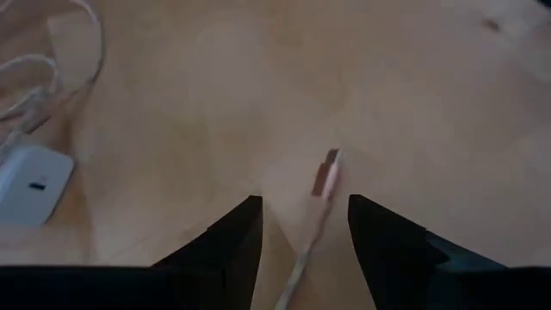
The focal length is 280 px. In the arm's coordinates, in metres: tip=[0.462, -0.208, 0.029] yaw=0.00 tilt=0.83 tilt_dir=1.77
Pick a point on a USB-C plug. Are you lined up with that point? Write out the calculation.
USB-C plug: pixel (327, 170)
Going straight down, the gripper lands at: (309, 218)
Offset right in the image: about 0.010 m
Offset up in the image: about 0.022 m
Image right, in the arm's axes = (cos(yaw), sin(yaw)) = (cos(0.00), sin(0.00)) = (1.000, 0.000)
Image up, in the arm's axes = (-sin(yaw), cos(yaw)) = (0.000, 1.000)
Move = offset right * image right + offset up * image up = 0.010 * (1.000, 0.000) + 0.022 * (0.000, 1.000) = (0.010, 0.022) m
New position = tip + move = (0.462, -0.208) + (0.010, 0.022) = (0.472, -0.186) m
Length of the move = sqrt(0.010^2 + 0.022^2) = 0.024 m
Lined up (within 0.02 m)? 0.024 >= 0.02, so no
